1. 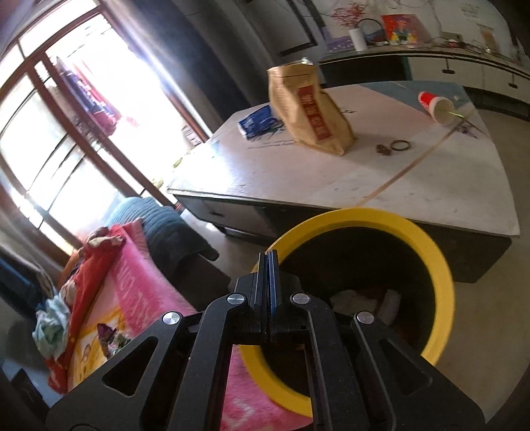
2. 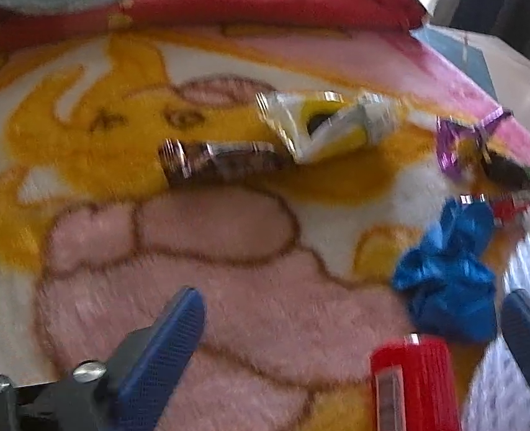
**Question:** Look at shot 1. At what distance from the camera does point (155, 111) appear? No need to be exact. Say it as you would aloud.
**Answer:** two hundred five centimetres

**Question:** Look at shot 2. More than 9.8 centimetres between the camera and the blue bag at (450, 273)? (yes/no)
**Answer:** yes

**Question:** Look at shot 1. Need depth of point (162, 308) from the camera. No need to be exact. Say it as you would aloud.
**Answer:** twenty-eight centimetres

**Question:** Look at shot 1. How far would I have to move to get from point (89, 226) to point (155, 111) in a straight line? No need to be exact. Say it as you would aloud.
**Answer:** one hundred sixty-one centimetres

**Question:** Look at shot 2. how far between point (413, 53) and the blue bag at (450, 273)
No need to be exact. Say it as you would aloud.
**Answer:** thirty-seven centimetres

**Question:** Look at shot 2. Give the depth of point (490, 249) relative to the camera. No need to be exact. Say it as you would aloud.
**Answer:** twenty-one centimetres

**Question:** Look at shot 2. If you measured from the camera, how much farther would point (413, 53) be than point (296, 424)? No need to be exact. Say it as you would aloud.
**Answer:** twenty-nine centimetres

